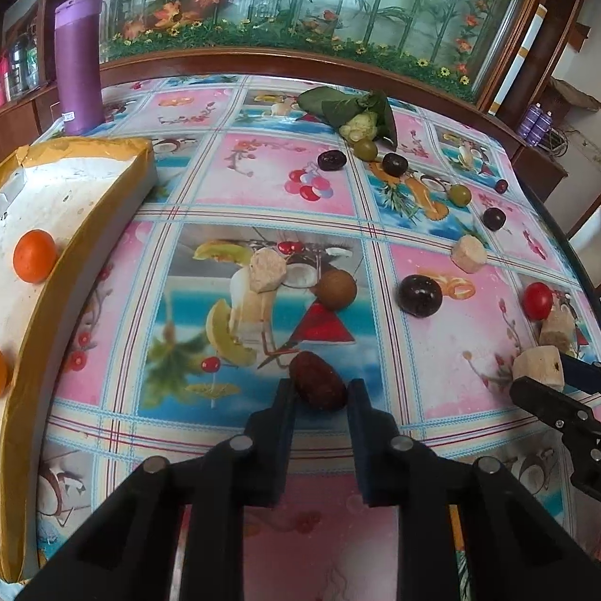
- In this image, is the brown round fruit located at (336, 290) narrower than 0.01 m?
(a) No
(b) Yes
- a
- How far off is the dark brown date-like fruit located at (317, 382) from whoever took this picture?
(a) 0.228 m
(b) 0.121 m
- b
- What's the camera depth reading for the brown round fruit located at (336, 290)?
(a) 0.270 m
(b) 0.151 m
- b
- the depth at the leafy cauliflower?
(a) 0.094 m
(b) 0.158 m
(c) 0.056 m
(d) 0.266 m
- d
